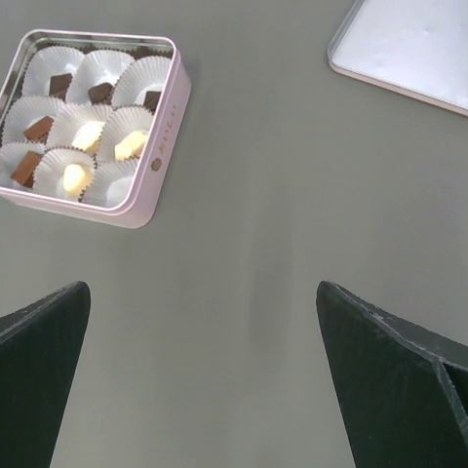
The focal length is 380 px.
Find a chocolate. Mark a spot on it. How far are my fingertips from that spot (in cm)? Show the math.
Where the fingertips would meet: at (202, 289), depth ≈ 14.9 cm
Chocolate: at (23, 173), depth ≈ 39.9 cm
Forward = object depth - fingertip depth = 39.9 - 14.9 = 25.0 cm
Right of the fingertips ≈ -19.4 cm
Down from the fingertips ≈ -8.8 cm
Straight-line distance = sqrt(forward^2 + right^2 + down^2) = sqrt(25.0^2 + (-19.4)^2 + (-8.8)^2) = 32.8 cm
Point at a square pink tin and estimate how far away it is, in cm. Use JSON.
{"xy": [136, 210], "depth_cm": 34.7}
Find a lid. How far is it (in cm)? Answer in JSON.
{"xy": [450, 54], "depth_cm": 35.4}
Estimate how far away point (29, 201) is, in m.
0.38
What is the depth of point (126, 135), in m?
0.39
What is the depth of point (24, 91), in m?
0.41
